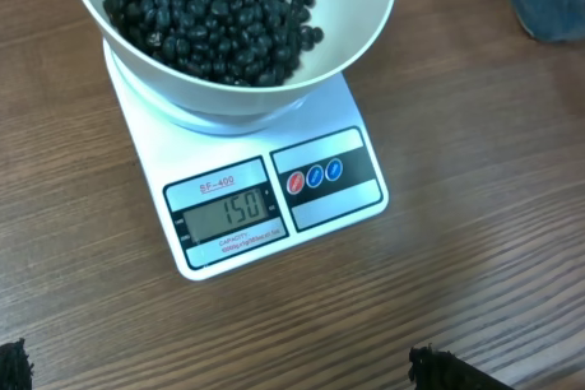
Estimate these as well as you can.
Where is the white bowl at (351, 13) relative to my fingertips, in my own frame?
Right: 7.0 cm, up: 7.6 cm, forward: 20.0 cm
In the direction the fingers point, how far is the scale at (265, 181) ahead of the jaws?
18.1 cm
Side offset from my fingertips to the scale?
Right: 2.2 cm
